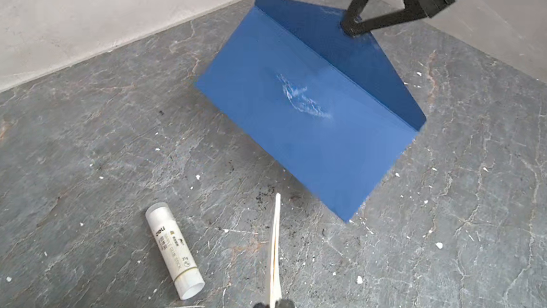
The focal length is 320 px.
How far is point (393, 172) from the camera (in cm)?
44.3
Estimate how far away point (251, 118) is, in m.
0.354
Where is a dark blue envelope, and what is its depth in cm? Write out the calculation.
Position in the image: (307, 86)
Edges: (241, 23), (394, 161)
Apparent size = √((394 - 241)² + (161 - 23)²) = 206 px
True size ≈ 21.6 cm
Depth = focal length × true size / apparent size = 320 × 21.6 / 206 = 33.6 cm
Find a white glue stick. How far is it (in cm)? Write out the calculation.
Position in the image: (163, 225)
Edges: (154, 204), (194, 295)
Apparent size = √((194 - 154)² + (295 - 204)²) = 99 px
True size ≈ 9.9 cm
Depth = focal length × true size / apparent size = 320 × 9.9 / 99 = 32.0 cm
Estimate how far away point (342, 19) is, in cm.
31.0
